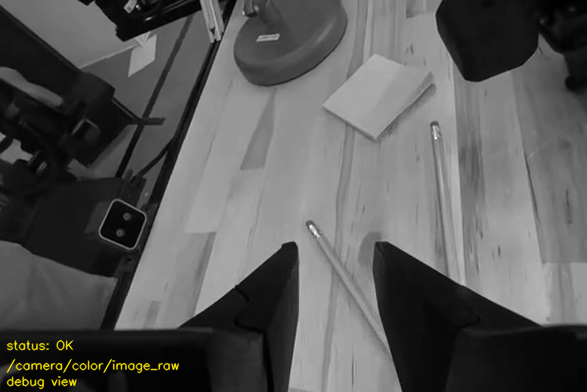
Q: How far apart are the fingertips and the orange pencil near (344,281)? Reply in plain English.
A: Straight-line range from the fingertips to the orange pencil near (344,281): 156 mm.
